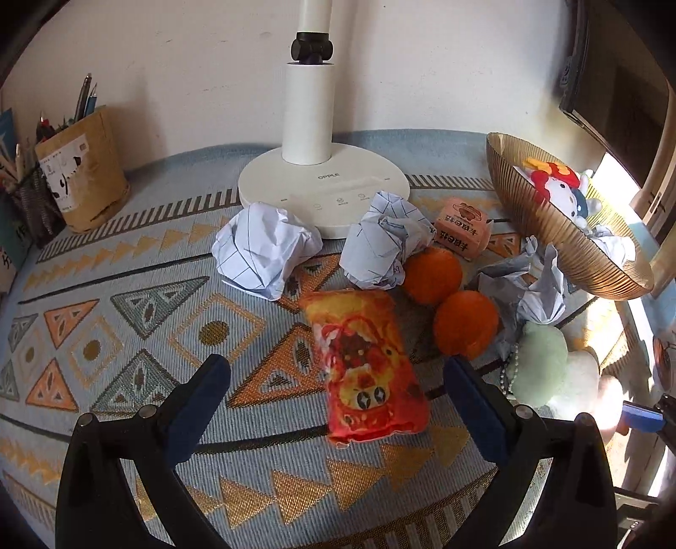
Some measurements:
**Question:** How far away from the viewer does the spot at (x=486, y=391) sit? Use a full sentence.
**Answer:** The distance from the camera to the spot at (x=486, y=391) comes out to 0.074 meters.

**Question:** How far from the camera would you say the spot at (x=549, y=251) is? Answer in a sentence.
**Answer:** The spot at (x=549, y=251) lies at roughly 0.119 meters from the camera.

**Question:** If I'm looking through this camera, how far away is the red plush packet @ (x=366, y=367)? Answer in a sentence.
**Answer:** From the viewpoint of this photo, the red plush packet @ (x=366, y=367) is 0.109 meters away.

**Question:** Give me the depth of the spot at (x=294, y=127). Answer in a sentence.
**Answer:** From where the picture was taken, the spot at (x=294, y=127) is about 0.203 meters away.

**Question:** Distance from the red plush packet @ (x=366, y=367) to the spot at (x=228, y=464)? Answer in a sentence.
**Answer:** The direct distance between the spot at (x=228, y=464) and the red plush packet @ (x=366, y=367) works out to 0.082 meters.

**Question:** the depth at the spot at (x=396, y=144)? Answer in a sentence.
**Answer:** The estimated depth of the spot at (x=396, y=144) from the camera is 0.305 meters.

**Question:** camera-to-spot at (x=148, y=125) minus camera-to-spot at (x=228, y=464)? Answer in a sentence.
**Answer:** Along the depth axis, the spot at (x=148, y=125) lies beyond the spot at (x=228, y=464) by 0.108 meters.

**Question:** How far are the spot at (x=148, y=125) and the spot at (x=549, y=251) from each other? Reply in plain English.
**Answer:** Straight-line distance, the spot at (x=148, y=125) to the spot at (x=549, y=251): 0.394 meters.

